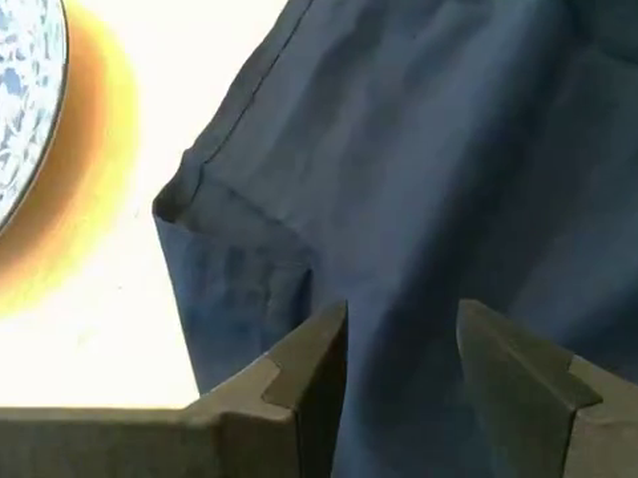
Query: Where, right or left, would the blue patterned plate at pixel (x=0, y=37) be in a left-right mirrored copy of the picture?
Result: Right
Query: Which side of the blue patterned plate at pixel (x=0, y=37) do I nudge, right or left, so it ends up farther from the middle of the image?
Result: Right
